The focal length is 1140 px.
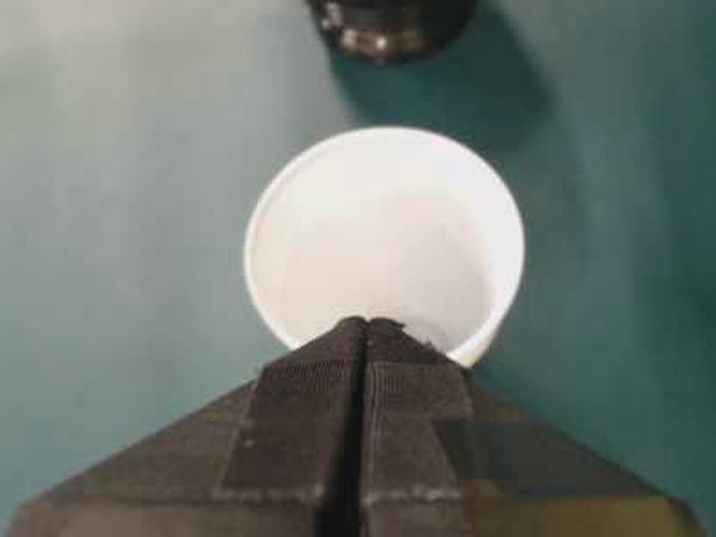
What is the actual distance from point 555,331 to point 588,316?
1.2 cm

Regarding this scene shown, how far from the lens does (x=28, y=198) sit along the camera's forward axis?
433 millimetres

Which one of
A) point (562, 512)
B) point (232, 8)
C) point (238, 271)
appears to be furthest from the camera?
point (232, 8)

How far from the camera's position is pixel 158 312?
39.9cm

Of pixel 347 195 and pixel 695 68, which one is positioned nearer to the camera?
pixel 347 195

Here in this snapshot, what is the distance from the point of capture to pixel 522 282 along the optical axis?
384 millimetres

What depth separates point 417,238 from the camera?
371 mm

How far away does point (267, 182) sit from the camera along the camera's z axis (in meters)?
0.420

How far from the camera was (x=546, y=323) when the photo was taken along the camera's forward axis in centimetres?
37.5

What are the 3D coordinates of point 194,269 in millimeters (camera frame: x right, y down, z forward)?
(-57, 0, 406)

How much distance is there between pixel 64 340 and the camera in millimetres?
399

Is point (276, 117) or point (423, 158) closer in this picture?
point (423, 158)

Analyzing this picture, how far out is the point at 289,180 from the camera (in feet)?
1.120

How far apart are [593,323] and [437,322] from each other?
5.2cm

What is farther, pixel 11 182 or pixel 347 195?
pixel 11 182

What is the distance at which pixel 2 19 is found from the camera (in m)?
0.482

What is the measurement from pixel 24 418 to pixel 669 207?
232mm

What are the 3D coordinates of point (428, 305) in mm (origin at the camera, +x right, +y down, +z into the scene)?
(24, 12, 381)

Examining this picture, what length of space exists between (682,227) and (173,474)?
0.335 meters

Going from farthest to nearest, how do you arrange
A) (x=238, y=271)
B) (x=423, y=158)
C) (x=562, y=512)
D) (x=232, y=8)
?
(x=232, y=8) → (x=238, y=271) → (x=423, y=158) → (x=562, y=512)

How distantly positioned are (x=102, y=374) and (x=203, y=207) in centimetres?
7.2

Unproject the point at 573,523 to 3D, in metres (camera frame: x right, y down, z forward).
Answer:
(0.013, 0.015, 0.066)

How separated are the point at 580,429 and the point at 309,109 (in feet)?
0.534
